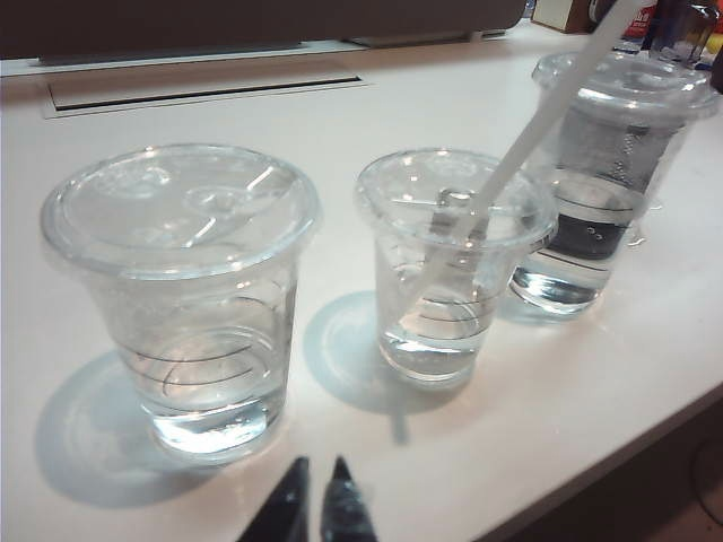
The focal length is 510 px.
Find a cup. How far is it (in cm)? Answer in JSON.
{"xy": [184, 237], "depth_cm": 17.7}
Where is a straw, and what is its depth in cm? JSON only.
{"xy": [618, 17], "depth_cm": 15.4}
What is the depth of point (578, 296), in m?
0.34
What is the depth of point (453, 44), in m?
0.92
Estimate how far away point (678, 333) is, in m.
0.34
